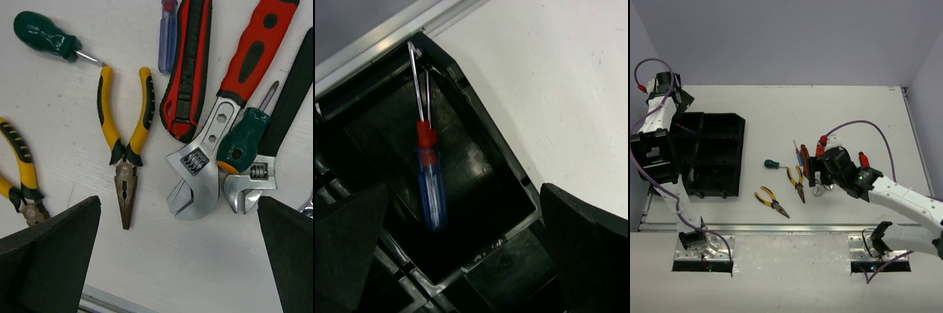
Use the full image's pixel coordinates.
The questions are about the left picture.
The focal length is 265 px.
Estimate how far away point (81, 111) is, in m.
0.274
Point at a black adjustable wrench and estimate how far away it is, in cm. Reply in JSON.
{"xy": [295, 87], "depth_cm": 24.1}
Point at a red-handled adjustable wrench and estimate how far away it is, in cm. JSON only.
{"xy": [231, 101], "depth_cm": 24.4}
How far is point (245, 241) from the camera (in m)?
0.259
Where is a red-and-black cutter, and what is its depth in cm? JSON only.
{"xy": [188, 67], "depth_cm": 24.6}
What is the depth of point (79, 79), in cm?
27.2
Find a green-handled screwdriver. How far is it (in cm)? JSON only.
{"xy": [46, 37], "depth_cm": 24.7}
